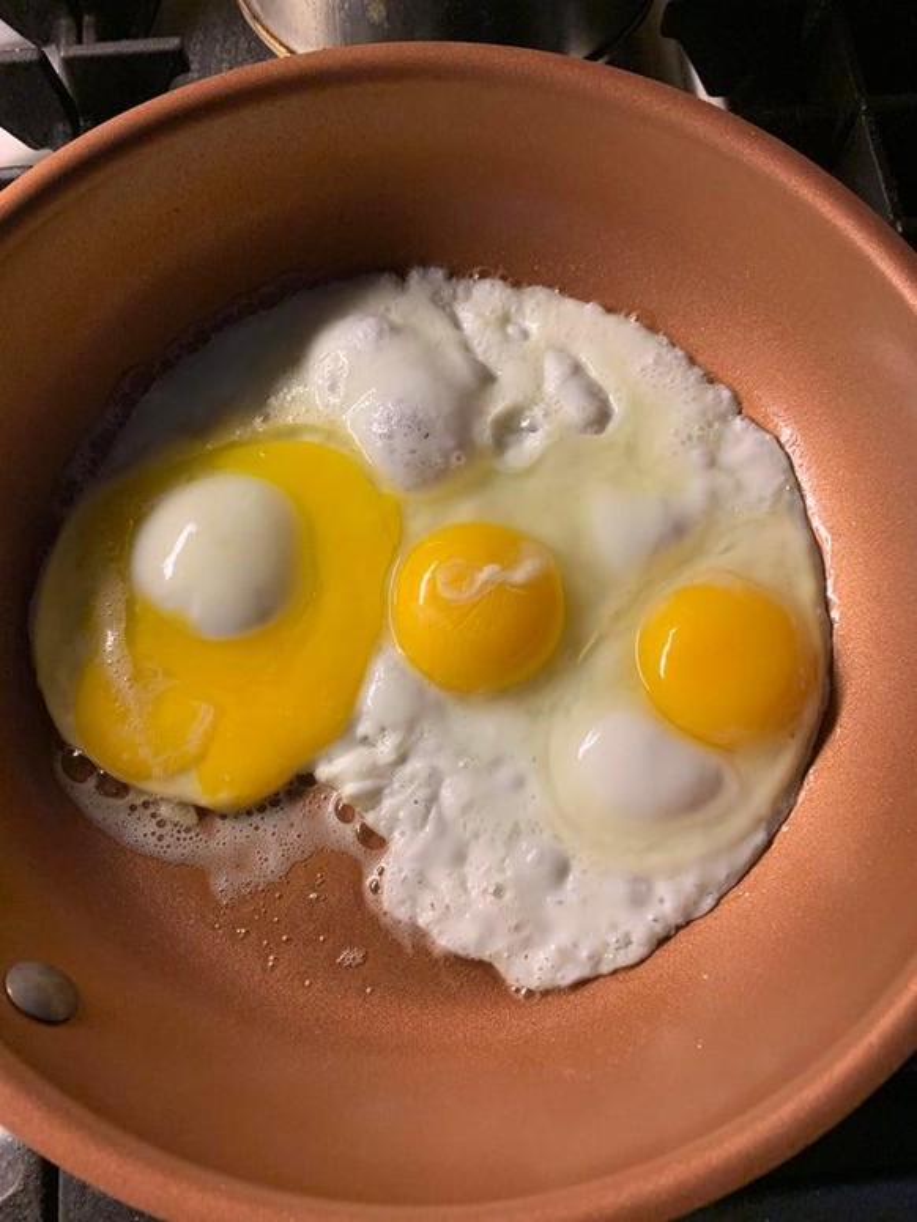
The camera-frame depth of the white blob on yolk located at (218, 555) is 373 mm.
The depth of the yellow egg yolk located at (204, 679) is 377 mm.
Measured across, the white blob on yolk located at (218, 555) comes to 37 mm.
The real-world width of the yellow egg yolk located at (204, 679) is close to 73 mm.
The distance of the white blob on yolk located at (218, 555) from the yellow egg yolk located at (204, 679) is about 27 mm.
